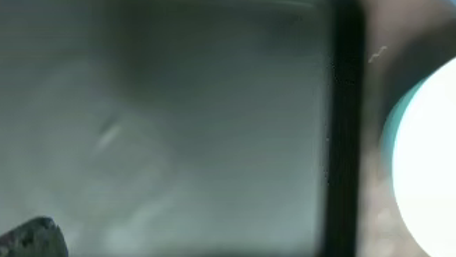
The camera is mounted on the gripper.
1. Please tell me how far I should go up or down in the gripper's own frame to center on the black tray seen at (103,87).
1.6 inches down
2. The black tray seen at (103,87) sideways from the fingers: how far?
3.6 inches left
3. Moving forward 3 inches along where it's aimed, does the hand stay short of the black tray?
yes
